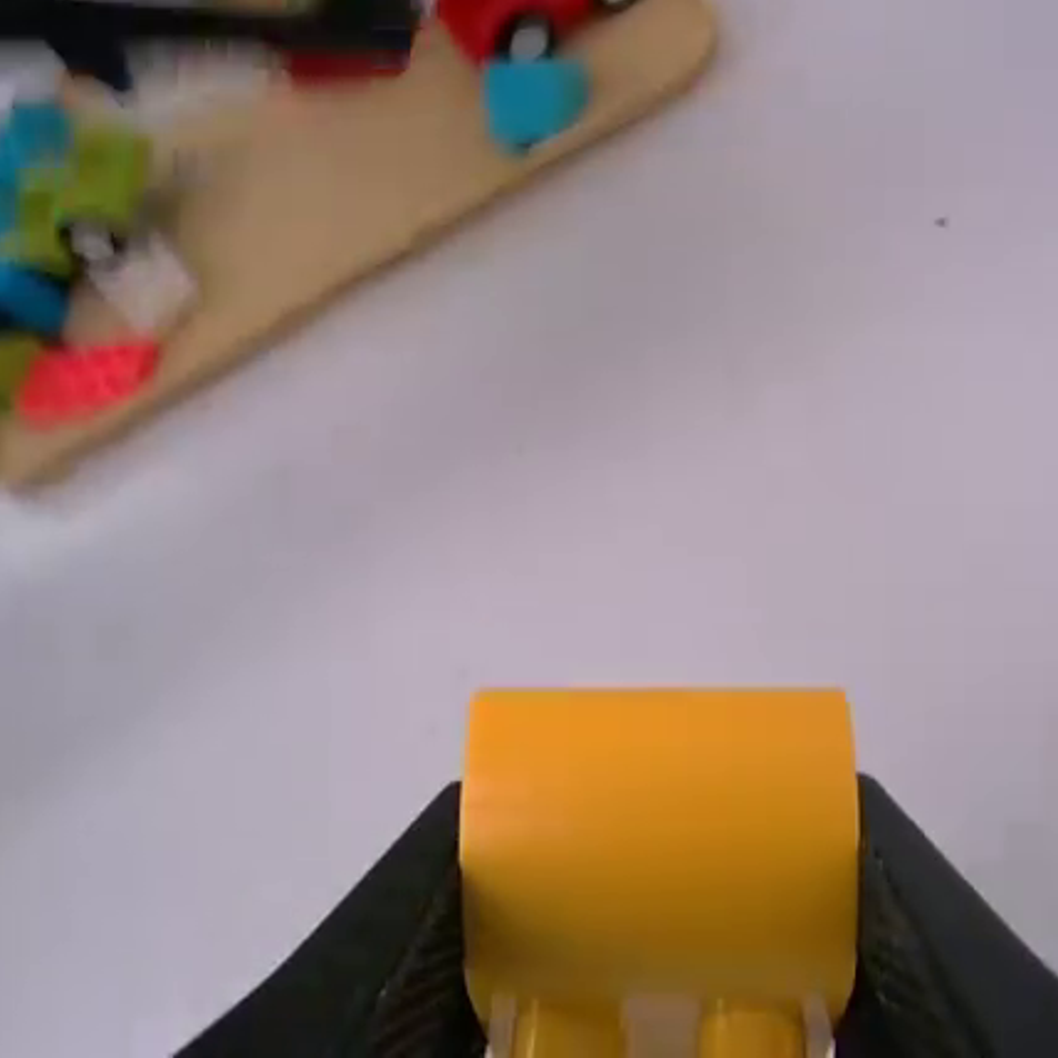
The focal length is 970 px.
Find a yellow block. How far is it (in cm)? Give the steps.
Pixel: (661, 836)
Edges: (657, 690), (659, 992)
Apparent size = sqrt((659 - 657)^2 + (992 - 690)^2) = 302 px
Actual size ≈ 2.5 cm
Depth = focal length * actual size / apparent size = 970 * 2.5 / 302 = 8.0 cm
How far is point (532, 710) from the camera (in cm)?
8.2
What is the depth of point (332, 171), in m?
0.439
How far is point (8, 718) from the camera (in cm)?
36.1
